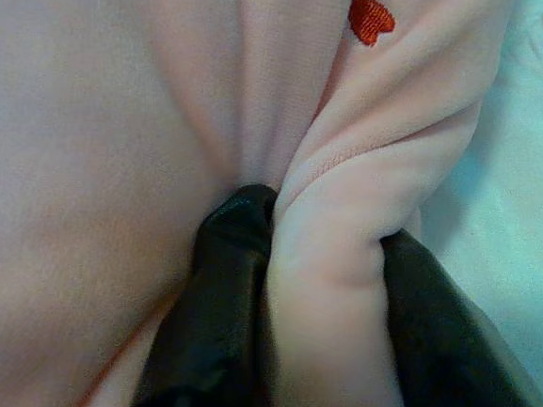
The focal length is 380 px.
[INFO] pixel [311, 235] depth from viewpoint: 6.9 cm
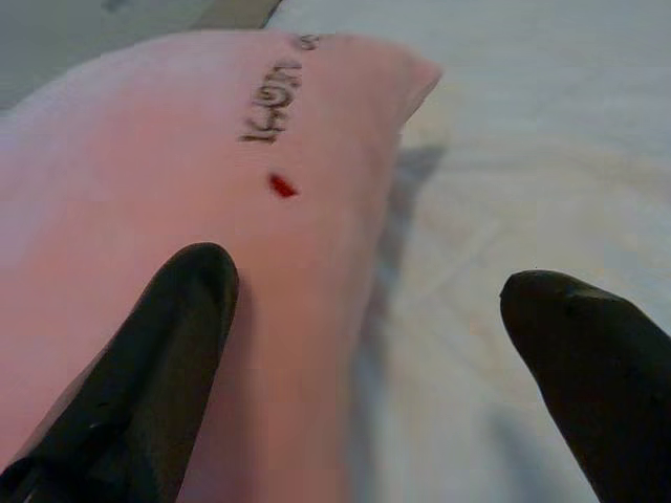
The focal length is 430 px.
[INFO] pixel [186, 300] depth from viewpoint: 7.6 cm
